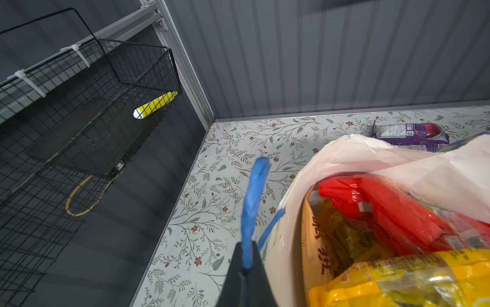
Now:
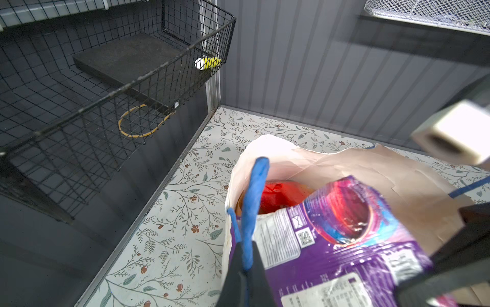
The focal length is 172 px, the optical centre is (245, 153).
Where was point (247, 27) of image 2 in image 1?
[211, 38]
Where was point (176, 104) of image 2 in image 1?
[120, 165]
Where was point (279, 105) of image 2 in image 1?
[271, 102]
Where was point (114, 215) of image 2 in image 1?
[125, 262]
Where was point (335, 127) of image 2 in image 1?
[340, 106]
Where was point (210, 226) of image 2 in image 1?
[212, 256]
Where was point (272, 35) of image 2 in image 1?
[237, 36]
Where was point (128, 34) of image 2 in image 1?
[81, 105]
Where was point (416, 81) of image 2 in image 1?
[426, 20]
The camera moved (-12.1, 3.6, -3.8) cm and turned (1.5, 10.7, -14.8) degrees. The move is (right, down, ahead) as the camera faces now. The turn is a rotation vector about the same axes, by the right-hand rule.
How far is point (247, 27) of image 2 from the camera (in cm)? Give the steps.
Same point in image 1: (211, 38)
Lens distortion: small, but non-square pixels can throw off triangulation
Depth by eye ≈ 55.2 cm
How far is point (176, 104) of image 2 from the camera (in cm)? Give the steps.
Same point in image 1: (120, 165)
Lens distortion: small
With the camera's turn undone = (120, 165) rotated by (-1.5, -10.7, 14.8) degrees = (64, 129)
Shift in x = 64 − 176 = -112 px
Pixels from centre = 64 − 245 = -181 px
Depth = (focal length × move right − pixels from centre × move ahead) ÷ shift = (172 × (-12.1) − (-181) × (-3.8)) ÷ (-112) = (-2081.2 − 687.8) ÷ (-112) = -2769 ÷ (-112) = 24.7 cm
